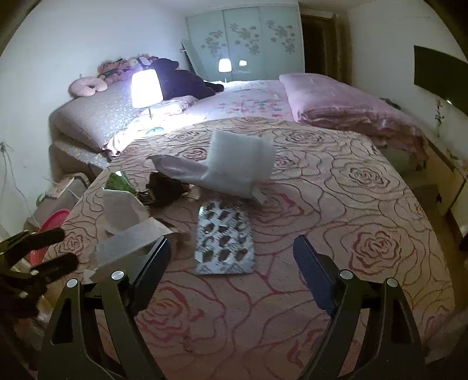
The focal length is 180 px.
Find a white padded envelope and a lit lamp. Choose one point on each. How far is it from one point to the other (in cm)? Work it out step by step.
White padded envelope: at (181, 169), depth: about 21.6 cm
Lit lamp: at (146, 88), depth: about 69.9 cm
Gap in the image plane: about 59.9 cm
Depth gap = 69.9 - 21.6 = 48.3 cm
Total distance = sqrt(gap in the image plane^2 + depth gap^2) = sqrt(59.9^2 + 48.3^2) = 76.9 cm
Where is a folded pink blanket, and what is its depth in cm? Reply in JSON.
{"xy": [336, 102], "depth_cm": 64.6}
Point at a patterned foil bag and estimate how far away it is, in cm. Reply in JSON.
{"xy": [225, 240], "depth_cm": 17.3}
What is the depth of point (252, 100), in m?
1.116
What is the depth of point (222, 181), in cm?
19.8
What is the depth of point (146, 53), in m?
1.580
